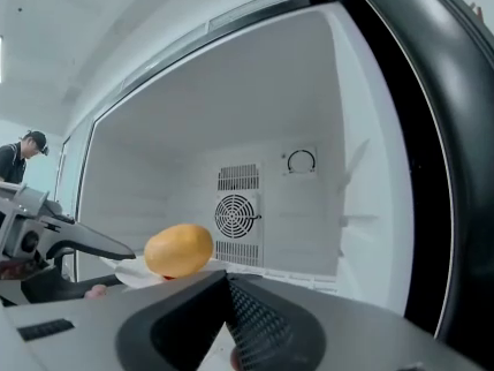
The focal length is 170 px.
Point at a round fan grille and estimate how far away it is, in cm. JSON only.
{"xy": [235, 212], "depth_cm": 31.7}
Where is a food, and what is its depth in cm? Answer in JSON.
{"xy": [181, 249], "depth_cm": 17.7}
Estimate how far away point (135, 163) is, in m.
0.321
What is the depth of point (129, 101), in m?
0.201
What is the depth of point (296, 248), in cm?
25.4
